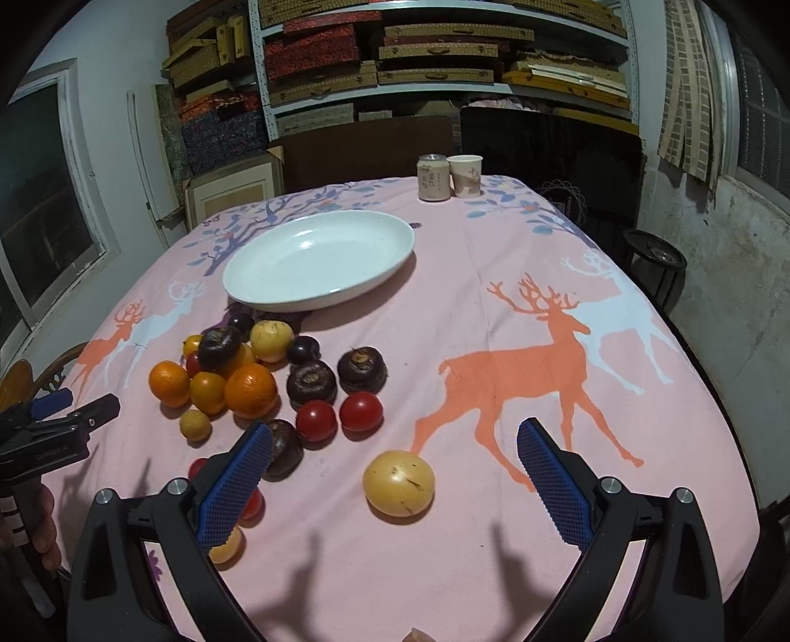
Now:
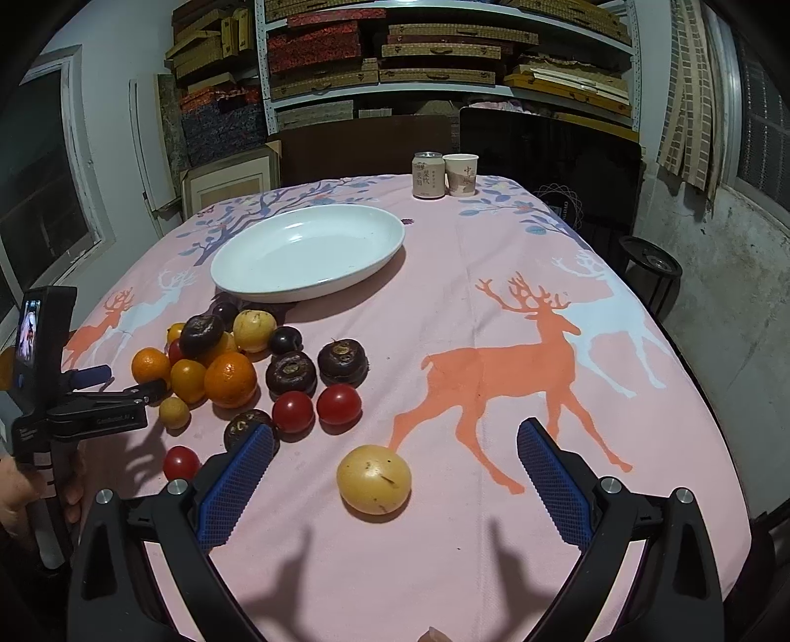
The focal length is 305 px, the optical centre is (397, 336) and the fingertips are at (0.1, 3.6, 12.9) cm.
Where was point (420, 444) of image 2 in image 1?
[442, 447]
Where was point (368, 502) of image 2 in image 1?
[395, 505]
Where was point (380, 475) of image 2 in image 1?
[405, 479]
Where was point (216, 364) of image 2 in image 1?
[237, 376]
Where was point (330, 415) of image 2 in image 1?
[352, 422]
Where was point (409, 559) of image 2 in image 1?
[434, 558]
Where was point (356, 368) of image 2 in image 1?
[375, 375]
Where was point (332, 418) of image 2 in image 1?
[354, 425]
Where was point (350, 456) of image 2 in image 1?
[376, 462]
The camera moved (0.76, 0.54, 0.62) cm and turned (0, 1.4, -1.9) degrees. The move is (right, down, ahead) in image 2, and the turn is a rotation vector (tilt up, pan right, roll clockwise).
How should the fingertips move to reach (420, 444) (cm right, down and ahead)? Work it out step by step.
Same point in image 1: (442, 447)
Lens distortion: too large to triangulate
Depth ≈ 19.2 cm
Right of the camera ≈ 1.5 cm
Down from the camera ≈ 7.1 cm
From the fingertips = (right, down, depth) - fingertips = (1.5, 7.1, 19.2) - (0.1, 3.6, 12.9) = (1.4, 3.5, 6.3) cm
Would closing now pinch that exact spot? no
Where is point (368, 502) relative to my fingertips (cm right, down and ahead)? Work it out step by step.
Same point in image 1: (395, 505)
Lens distortion: too large to triangulate
Depth ≈ 14.7 cm
Right of the camera ≈ -1.6 cm
Down from the camera ≈ 9.0 cm
From the fingertips = (right, down, depth) - fingertips = (-1.6, 9.0, 14.7) - (0.1, 3.6, 12.9) = (-1.7, 5.4, 1.8) cm
Would closing now pinch that exact spot? no
